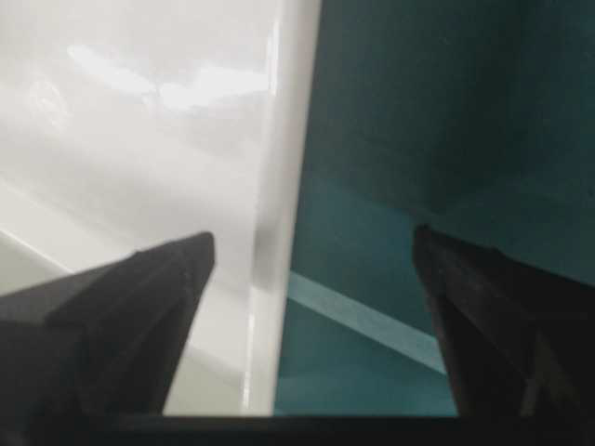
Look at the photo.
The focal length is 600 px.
The range from the camera to the spot at pixel (342, 339) is 22.0 centimetres.
In the real scene, the spot at pixel (372, 366) and the spot at pixel (218, 393) are separated by 8.1 centimetres, point to point.
The spot at pixel (403, 314) has a depth from the camera of 19.7 centimetres.
